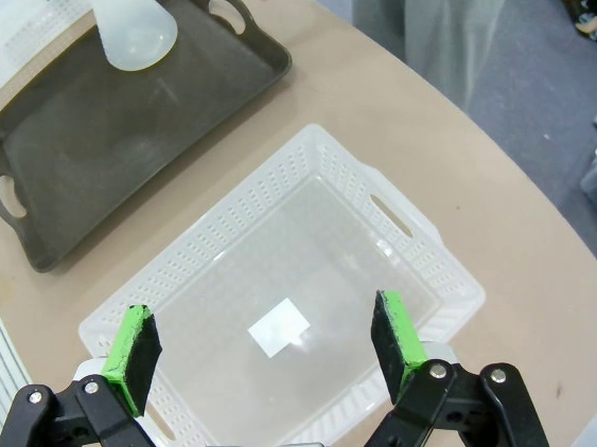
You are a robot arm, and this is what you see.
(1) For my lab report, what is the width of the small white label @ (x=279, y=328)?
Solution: 0.051 m or so.
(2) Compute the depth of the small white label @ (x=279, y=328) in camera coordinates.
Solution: The small white label @ (x=279, y=328) sits about 0.363 m away.
